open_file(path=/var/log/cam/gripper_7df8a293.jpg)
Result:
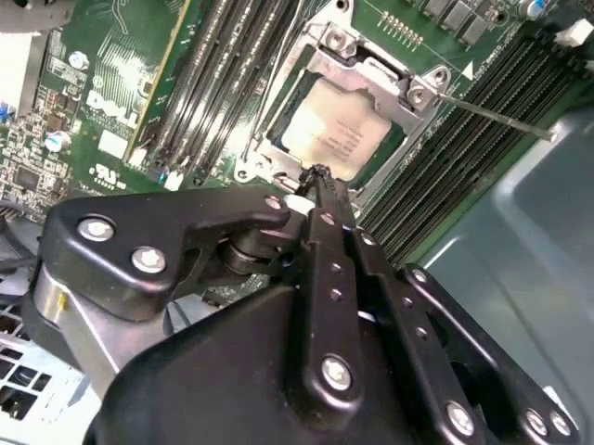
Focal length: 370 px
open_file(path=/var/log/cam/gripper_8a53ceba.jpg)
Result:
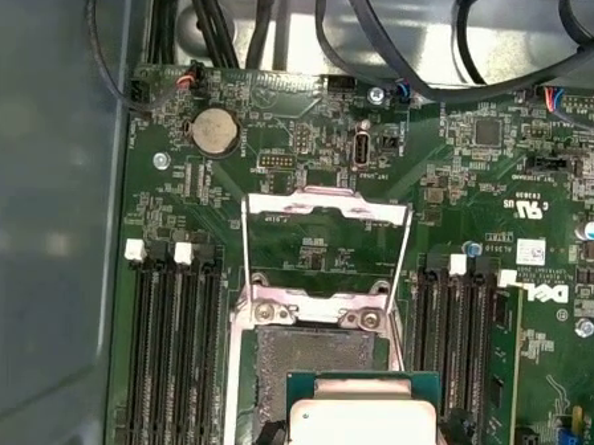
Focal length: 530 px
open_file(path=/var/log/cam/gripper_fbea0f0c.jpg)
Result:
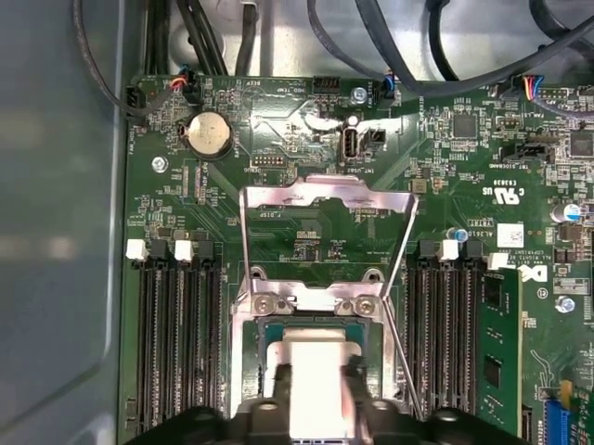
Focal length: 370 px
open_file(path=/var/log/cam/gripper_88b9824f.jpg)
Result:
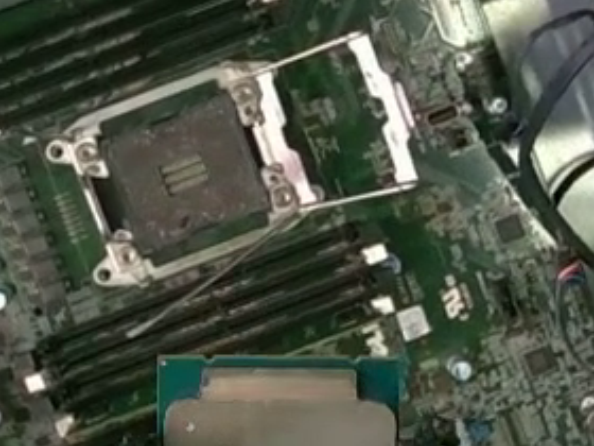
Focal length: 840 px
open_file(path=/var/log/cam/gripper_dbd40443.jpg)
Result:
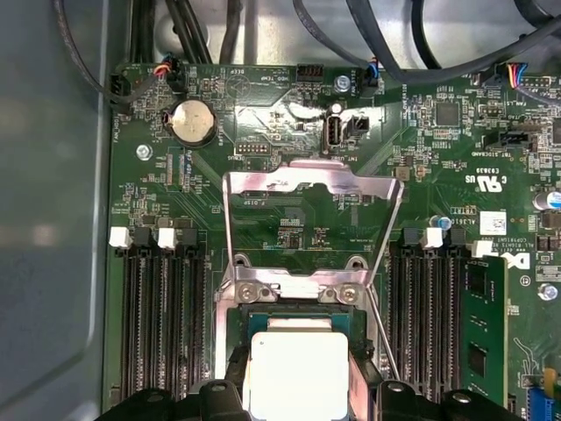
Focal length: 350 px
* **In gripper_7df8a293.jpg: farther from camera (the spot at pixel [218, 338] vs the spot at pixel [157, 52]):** the spot at pixel [157, 52]
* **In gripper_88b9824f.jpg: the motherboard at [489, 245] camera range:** 37.2 centimeters
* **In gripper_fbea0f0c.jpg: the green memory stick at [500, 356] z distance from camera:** 15.3 centimeters
